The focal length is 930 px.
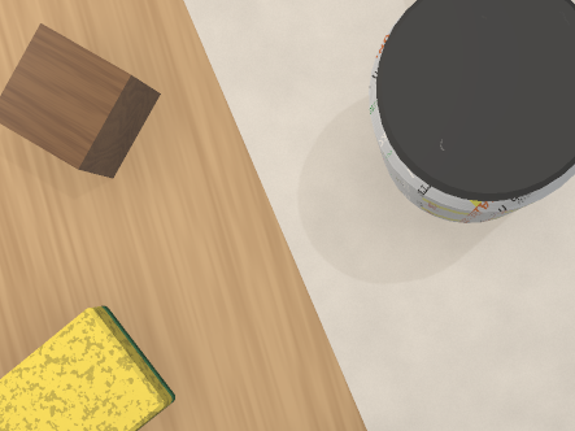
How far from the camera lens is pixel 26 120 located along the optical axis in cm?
43.9

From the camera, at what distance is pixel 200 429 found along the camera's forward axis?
47.2 cm

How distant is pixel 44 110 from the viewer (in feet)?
1.436

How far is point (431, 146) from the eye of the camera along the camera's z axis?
1.058 feet

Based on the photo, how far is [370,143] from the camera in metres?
0.464

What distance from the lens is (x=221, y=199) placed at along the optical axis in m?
0.476

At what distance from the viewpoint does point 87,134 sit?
0.434 m

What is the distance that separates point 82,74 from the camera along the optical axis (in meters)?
0.436
